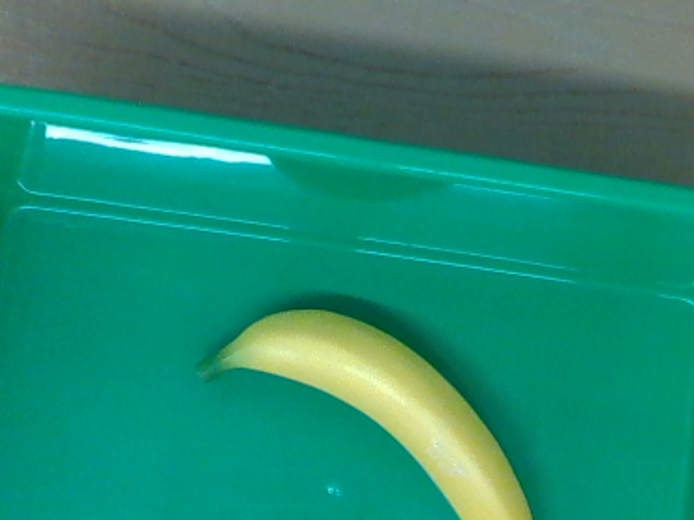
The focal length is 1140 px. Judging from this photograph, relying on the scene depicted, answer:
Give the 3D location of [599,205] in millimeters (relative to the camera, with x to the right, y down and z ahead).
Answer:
(98, -21, 440)

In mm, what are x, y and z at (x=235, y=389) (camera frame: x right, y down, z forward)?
(-53, 62, 553)

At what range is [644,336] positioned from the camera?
0.56 metres

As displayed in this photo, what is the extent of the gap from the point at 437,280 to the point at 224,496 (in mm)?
145

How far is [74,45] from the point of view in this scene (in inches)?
22.39

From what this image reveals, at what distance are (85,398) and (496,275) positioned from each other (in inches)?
8.06

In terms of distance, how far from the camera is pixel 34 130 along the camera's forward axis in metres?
0.45

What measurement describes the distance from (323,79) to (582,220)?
0.17 meters

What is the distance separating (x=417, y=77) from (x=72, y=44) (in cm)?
16.9

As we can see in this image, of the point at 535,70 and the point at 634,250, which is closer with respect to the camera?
the point at 634,250

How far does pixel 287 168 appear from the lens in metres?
0.45

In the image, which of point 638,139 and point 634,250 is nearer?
point 634,250

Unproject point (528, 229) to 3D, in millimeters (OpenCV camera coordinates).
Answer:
(79, -13, 496)

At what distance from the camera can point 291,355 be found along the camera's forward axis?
524mm

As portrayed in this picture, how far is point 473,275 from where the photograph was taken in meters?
0.56

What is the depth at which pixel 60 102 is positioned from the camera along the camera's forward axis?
0.43 m

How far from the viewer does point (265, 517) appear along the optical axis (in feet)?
1.80

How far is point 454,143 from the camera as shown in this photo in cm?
57.2

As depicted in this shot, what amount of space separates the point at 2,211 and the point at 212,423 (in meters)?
0.14

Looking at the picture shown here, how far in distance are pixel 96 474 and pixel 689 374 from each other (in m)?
0.29

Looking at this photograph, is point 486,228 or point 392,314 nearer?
point 486,228
